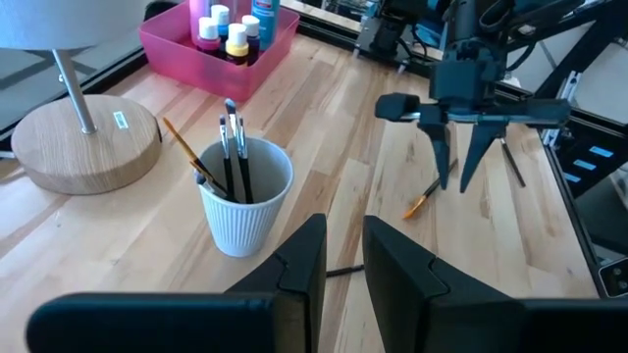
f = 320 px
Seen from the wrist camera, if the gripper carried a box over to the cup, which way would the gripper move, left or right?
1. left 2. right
1. left

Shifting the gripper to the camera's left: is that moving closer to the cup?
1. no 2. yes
2. yes

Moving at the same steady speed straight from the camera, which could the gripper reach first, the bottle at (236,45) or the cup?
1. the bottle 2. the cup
2. the cup

